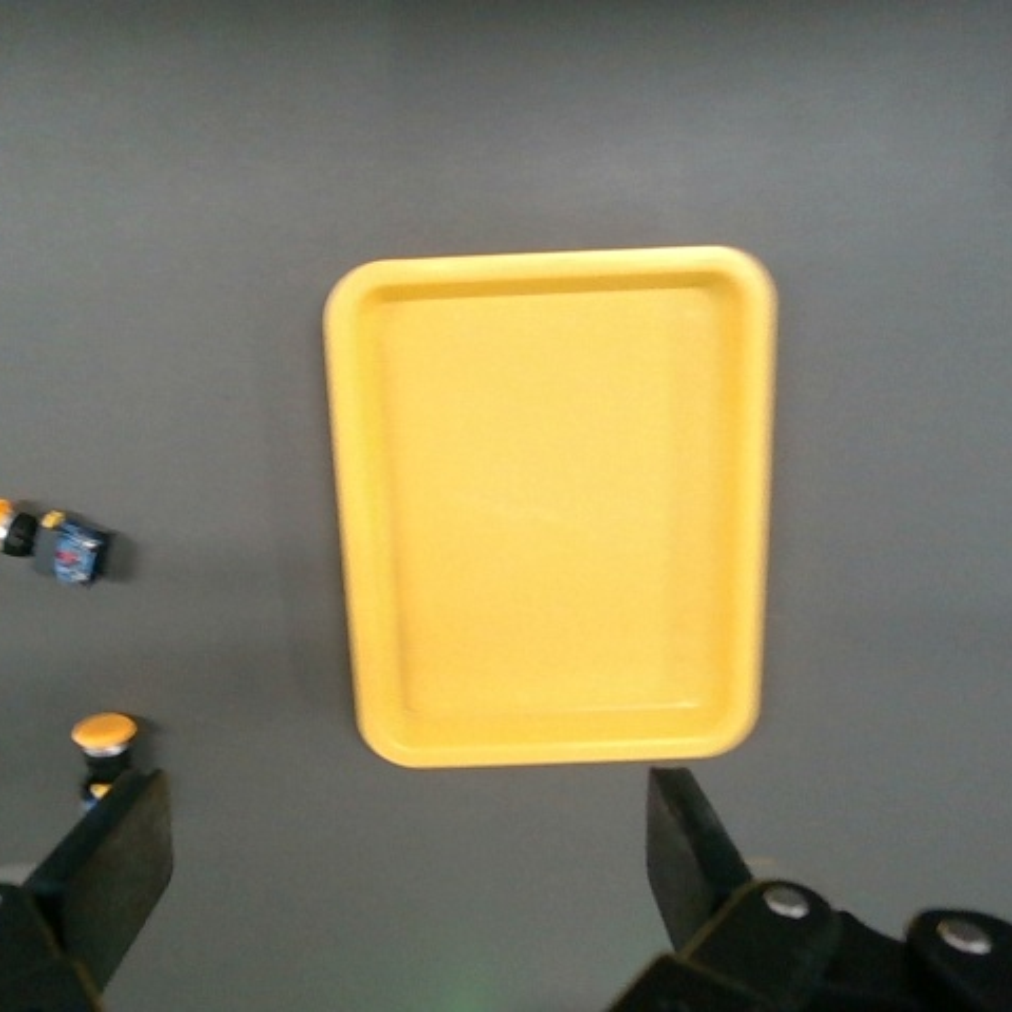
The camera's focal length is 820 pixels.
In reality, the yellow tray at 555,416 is 11 inches wide.
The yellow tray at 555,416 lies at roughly 21 inches from the camera.
